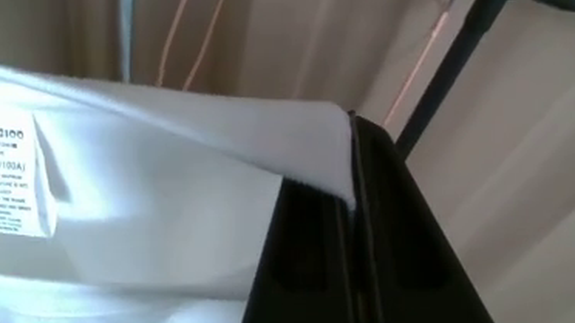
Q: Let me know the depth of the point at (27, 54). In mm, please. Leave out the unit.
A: 871
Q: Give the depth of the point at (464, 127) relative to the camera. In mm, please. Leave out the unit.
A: 766
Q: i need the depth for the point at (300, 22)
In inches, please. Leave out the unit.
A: 29
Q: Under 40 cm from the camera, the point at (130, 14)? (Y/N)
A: N.
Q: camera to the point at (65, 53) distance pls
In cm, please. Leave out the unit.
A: 89
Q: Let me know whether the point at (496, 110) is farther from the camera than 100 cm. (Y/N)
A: N.
